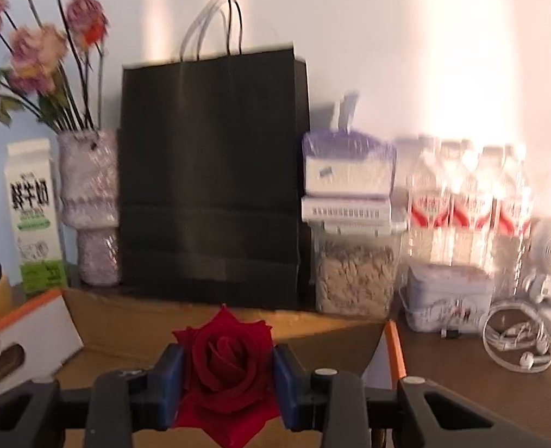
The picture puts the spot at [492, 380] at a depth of 34 cm.
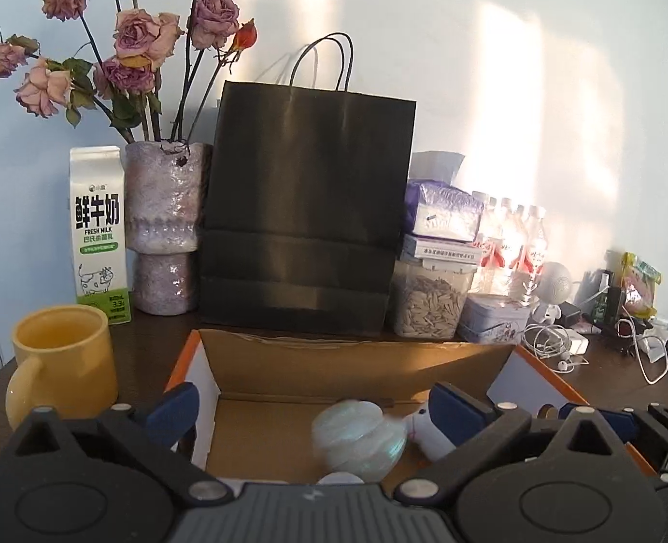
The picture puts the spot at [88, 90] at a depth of 36 cm.
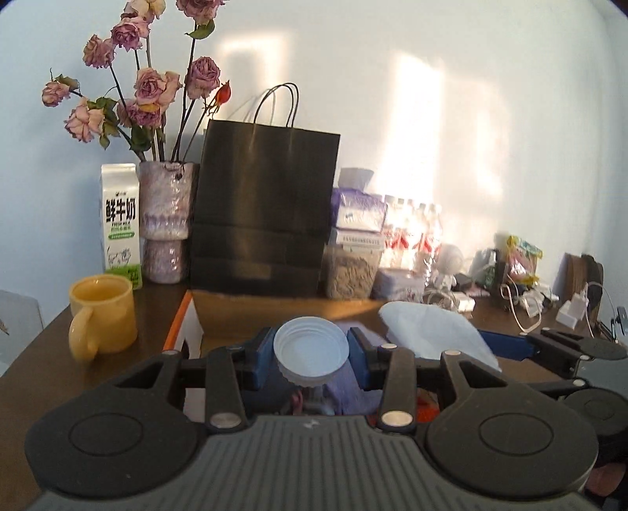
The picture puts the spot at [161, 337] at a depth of 37 cm.
